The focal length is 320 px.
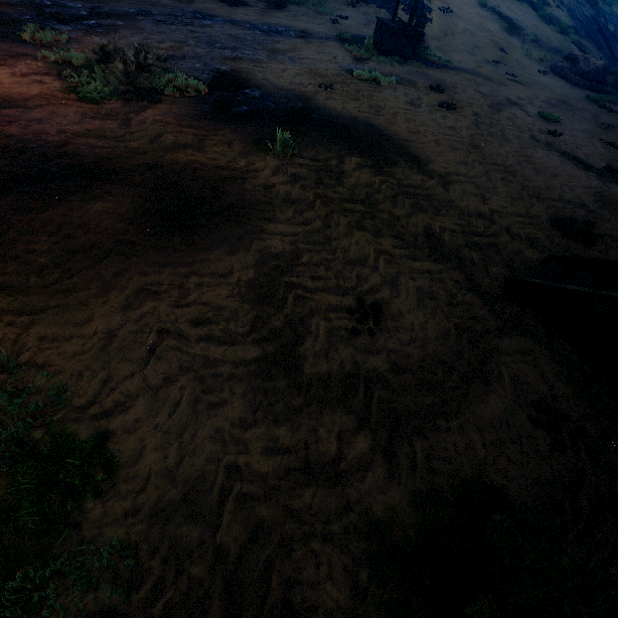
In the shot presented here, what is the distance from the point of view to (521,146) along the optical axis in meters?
8.13

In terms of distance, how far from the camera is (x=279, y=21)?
40.0 feet

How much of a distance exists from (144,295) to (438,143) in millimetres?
7033

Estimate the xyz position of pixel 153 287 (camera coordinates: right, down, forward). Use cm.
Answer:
(-160, -22, 330)

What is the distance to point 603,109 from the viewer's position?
12773mm

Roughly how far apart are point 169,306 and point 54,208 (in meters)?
2.08

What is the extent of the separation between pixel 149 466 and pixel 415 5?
1526cm

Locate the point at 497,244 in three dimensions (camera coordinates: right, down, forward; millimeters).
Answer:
(2925, -1005, 5005)

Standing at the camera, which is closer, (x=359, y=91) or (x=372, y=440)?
(x=372, y=440)

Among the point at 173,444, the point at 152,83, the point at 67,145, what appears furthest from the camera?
the point at 152,83

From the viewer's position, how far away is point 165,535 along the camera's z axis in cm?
207

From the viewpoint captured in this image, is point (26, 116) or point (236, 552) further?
point (26, 116)

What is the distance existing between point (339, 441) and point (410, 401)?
786 millimetres

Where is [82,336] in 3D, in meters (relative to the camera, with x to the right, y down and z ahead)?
(-2.01, 0.25, 2.84)

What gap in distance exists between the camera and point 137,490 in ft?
7.19

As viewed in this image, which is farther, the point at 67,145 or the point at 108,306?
the point at 67,145

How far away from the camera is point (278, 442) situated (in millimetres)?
2523

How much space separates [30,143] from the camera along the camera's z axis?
4523mm

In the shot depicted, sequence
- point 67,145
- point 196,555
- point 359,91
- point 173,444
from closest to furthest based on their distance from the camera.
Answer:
1. point 196,555
2. point 173,444
3. point 67,145
4. point 359,91

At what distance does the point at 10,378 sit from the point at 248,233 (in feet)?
8.81

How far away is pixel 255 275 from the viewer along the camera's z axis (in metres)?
3.60

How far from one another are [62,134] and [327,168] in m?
4.05

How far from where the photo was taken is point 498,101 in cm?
1038
